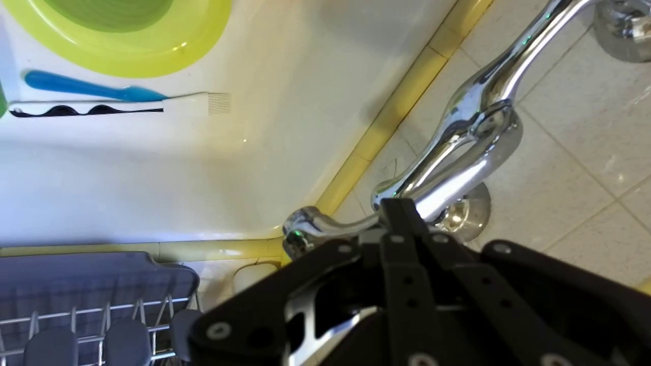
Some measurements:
1. Any idea how far the surface at column 555, row 224 is from the spout at column 460, row 183 (centimetres)? Format: JSON
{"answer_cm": 13.1}
2. Range to the surface at column 145, row 82 (centimetres)? Format: JSON
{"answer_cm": 47.0}
3. Is the separation between the surface at column 135, row 154 and the camera under 30cm? Format: JSON
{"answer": false}
4. Depth reading at the spout at column 460, row 183 (centimetres)? Format: JSON
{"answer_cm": 22.1}
5. The surface at column 466, row 306: less than 4cm from camera? Format: JSON
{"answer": false}
6. How much distance separates the camera from the surface at column 428, row 83 (centimetres)? Format: JSON
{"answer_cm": 39.9}
7. farther from camera: the surface at column 164, row 159 or the surface at column 579, row 115? Format: JSON
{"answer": "surface at column 164, row 159"}
8. Please compute the straight-line distance between the surface at column 466, row 306 and the surface at column 579, row 115. In centimetres, please. Format: JSON
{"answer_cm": 26.2}
